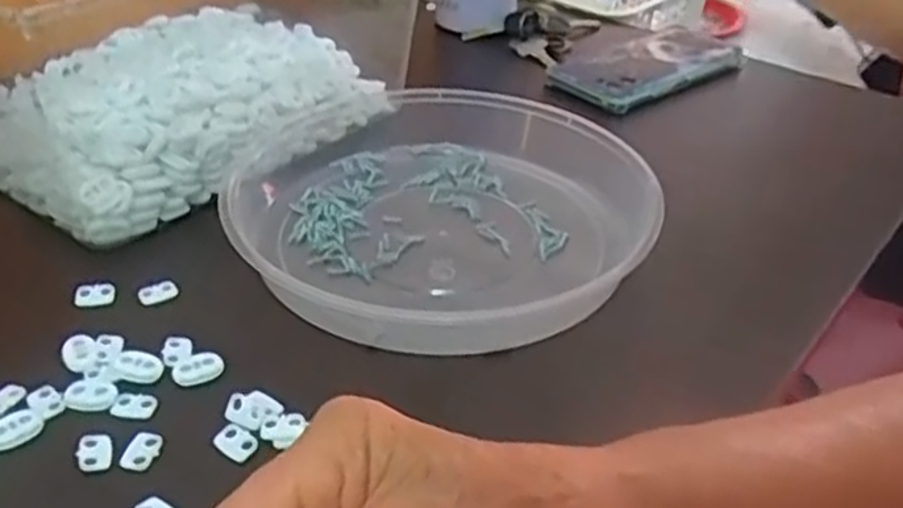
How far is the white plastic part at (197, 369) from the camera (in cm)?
40.0
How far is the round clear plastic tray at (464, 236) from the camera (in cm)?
50.8
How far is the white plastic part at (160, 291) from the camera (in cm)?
45.2
